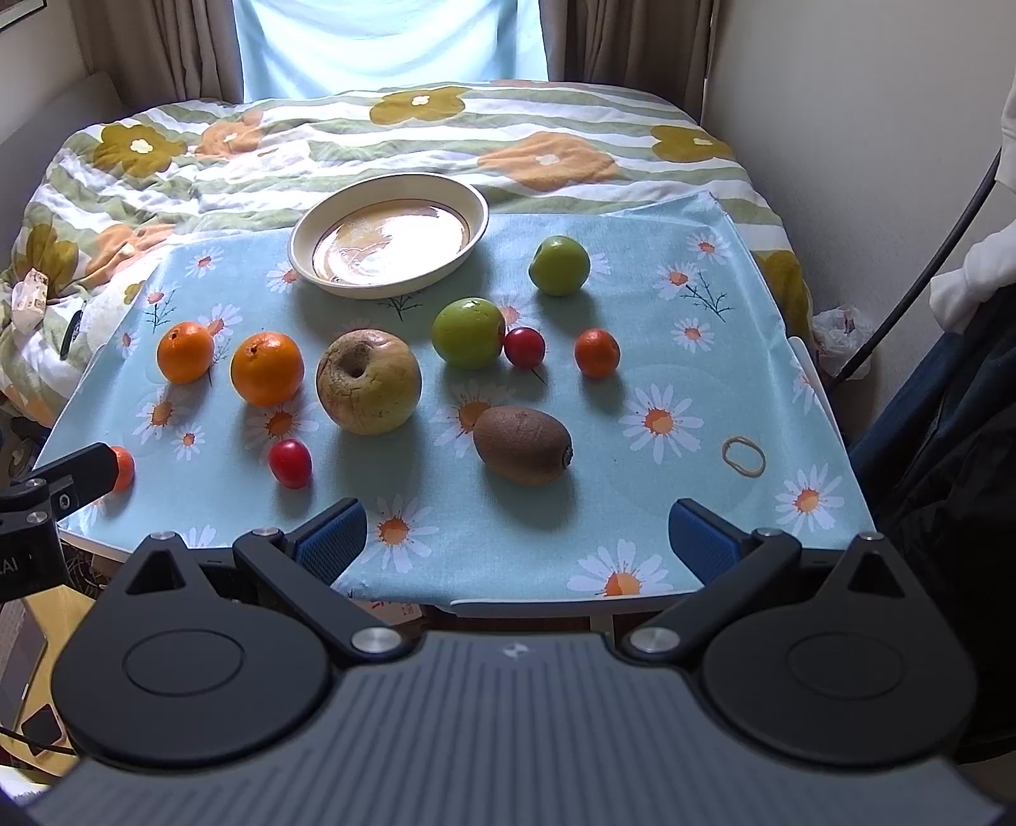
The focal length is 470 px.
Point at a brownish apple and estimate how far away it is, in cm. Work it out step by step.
Pixel: (368, 374)
Endpoints: (368, 329), (368, 434)
Size in the image = 434 − 329 = 105 px
Real size ≈ 6.9 cm
Distance from the camera = focal length × real size / size in the image = 470 × 6.9 / 105 = 30.9 cm
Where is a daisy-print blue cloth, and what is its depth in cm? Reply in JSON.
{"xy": [707, 411], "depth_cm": 34.3}
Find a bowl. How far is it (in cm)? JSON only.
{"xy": [386, 236], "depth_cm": 45.5}
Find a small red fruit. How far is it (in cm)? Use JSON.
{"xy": [287, 457], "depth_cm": 29.1}
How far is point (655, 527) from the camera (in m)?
0.290
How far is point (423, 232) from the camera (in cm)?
45.6
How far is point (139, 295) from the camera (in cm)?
40.3
